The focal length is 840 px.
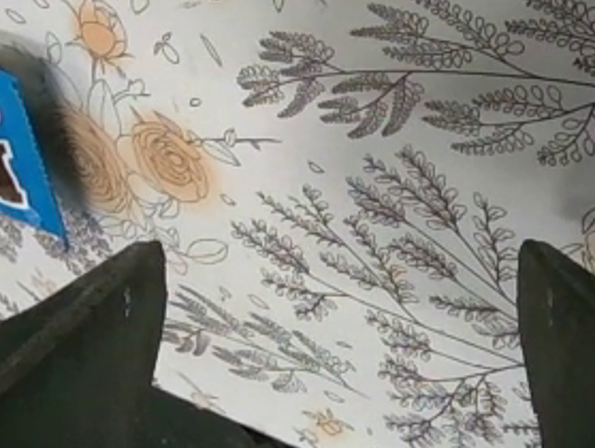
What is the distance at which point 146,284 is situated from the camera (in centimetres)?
13.7

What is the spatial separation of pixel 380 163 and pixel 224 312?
9.9cm

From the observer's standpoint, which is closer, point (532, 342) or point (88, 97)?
point (532, 342)

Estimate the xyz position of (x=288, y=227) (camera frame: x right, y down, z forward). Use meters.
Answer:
(-0.002, 0.001, 0.215)

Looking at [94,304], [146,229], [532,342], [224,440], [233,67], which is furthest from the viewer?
[224,440]

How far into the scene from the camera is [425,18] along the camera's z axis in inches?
5.87

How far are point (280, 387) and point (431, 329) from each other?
0.08m

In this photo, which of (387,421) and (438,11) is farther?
(387,421)

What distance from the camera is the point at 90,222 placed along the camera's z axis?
0.28m

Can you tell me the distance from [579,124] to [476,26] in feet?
0.08

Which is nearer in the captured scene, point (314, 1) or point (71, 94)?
point (314, 1)

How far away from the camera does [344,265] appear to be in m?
0.21

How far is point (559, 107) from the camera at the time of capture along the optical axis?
14.4 cm

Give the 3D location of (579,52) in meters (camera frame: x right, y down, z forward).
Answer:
(0.047, -0.028, 0.135)

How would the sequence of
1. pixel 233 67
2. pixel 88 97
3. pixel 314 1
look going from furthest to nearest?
pixel 88 97
pixel 233 67
pixel 314 1

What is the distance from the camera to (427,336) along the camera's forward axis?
20.8 cm

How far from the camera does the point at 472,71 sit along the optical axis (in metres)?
0.15

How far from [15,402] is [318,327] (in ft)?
0.50

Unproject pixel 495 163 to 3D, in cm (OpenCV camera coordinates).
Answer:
(3.9, -1.2, 16.1)

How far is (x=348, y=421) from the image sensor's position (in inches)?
10.12

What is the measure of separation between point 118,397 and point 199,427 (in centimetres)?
21.5

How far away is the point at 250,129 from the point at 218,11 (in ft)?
0.10

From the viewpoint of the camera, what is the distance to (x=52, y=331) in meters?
0.10
